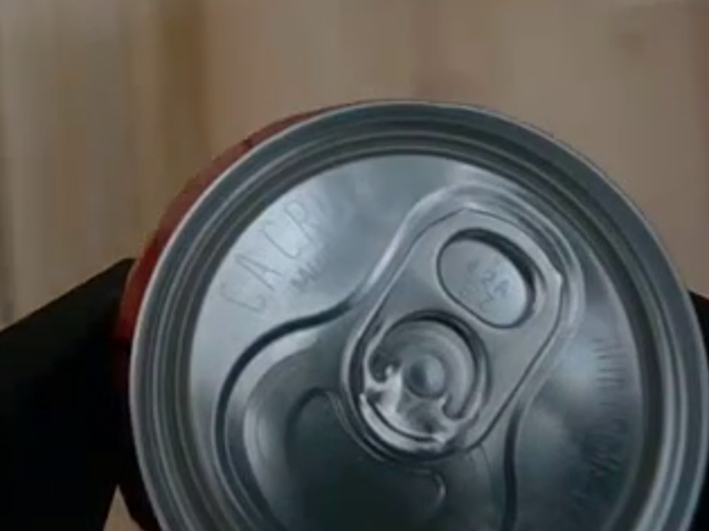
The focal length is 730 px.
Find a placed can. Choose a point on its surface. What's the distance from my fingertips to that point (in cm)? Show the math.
Where the fingertips would meet: at (374, 300), depth ≈ 11.0 cm
Placed can: at (424, 399), depth ≈ 6.6 cm
Ahead = object depth - fingertip depth = 6.6 - 11.0 = -4.4 cm
Right of the fingertips ≈ 0.1 cm
Down from the fingertips ≈ 0.2 cm
Distance = sqrt(ahead^2 + right^2 + down^2) = sqrt((-4.4)^2 + 0.1^2 + 0.2^2) = 4.4 cm
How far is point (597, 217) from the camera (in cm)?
7.0
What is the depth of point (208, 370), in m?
0.067
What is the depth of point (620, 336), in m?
0.068
